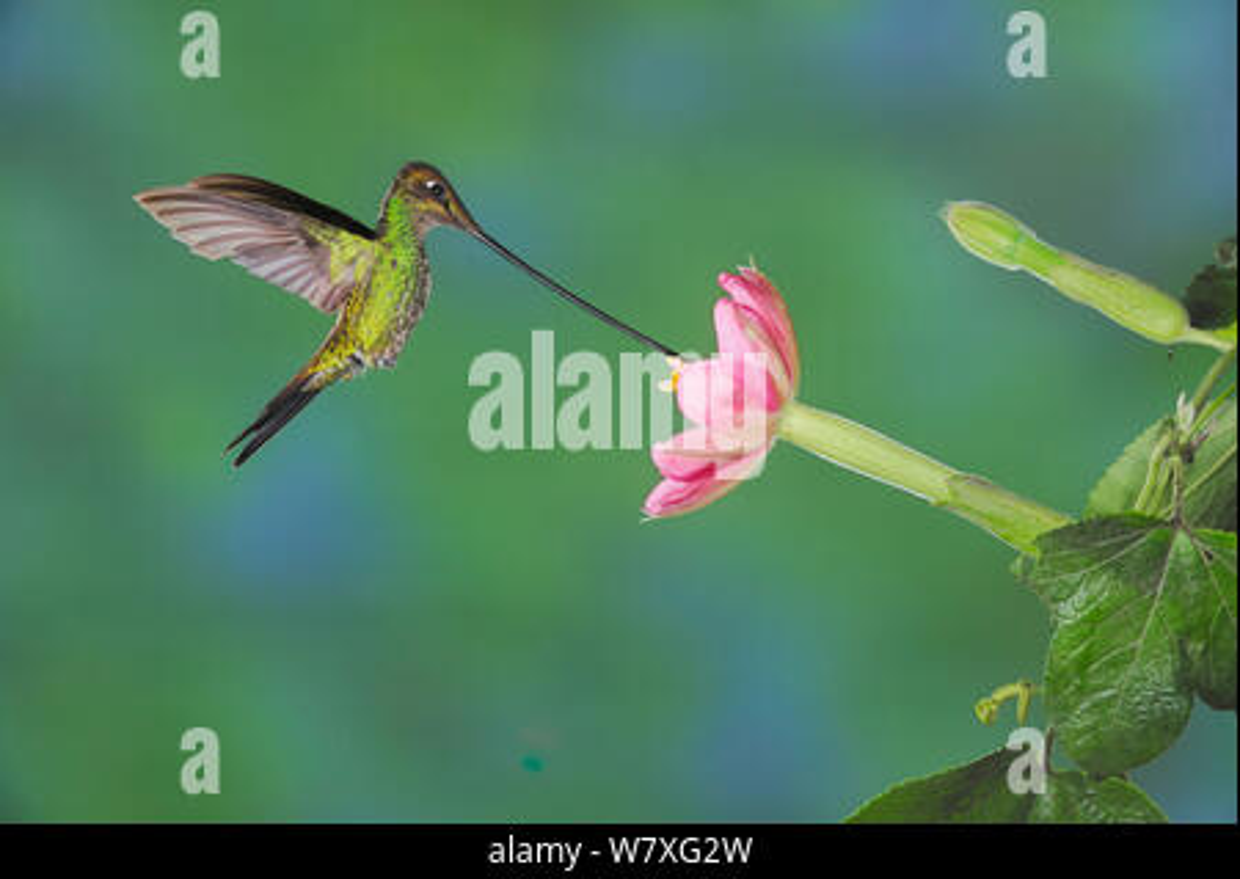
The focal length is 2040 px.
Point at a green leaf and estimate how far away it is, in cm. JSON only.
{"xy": [1004, 805], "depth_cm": 74.9}
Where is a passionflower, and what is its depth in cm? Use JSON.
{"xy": [775, 411], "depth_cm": 77.1}
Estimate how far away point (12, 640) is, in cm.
90.3
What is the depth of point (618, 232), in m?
0.89
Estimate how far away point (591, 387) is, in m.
0.88
